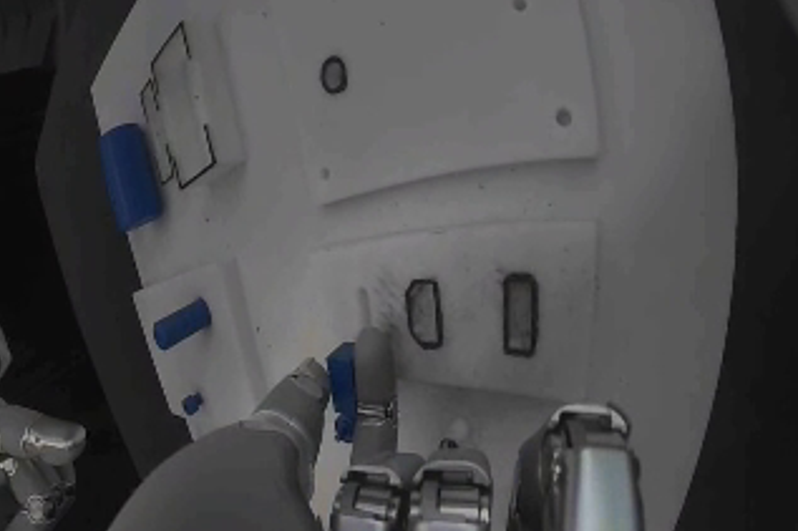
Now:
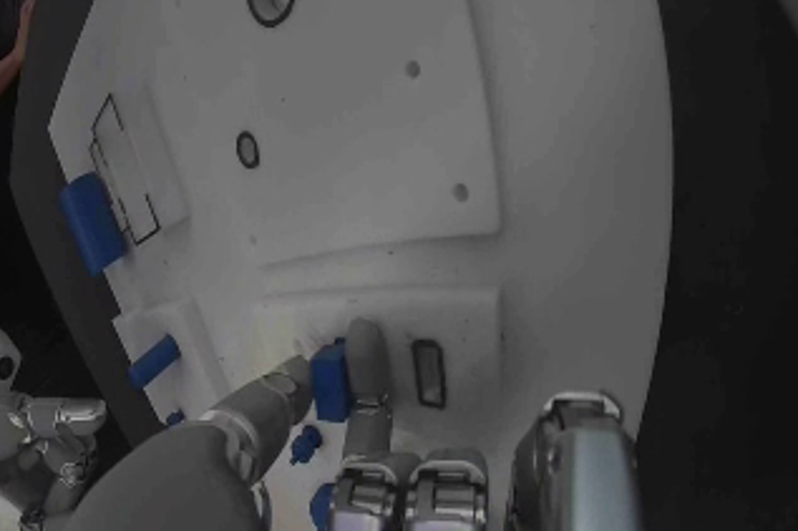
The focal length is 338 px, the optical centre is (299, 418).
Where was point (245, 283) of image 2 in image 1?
[302, 233]
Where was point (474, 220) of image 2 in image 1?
[576, 144]
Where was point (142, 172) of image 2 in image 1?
[203, 104]
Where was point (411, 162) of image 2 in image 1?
[515, 86]
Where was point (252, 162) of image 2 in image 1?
[338, 87]
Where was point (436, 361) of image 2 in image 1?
[529, 299]
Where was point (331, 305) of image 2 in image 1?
[410, 242]
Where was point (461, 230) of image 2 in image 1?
[563, 154]
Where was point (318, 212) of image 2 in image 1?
[408, 137]
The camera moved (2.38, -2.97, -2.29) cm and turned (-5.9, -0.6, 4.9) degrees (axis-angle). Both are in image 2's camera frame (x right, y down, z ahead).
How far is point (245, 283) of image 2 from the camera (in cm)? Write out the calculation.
Match in image 1: (302, 233)
Lens distortion: too large to triangulate
Estimated depth: about 16.6 cm
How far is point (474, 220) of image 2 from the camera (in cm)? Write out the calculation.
Match in image 1: (576, 144)
Lens distortion: too large to triangulate
Estimated depth: about 7.8 cm
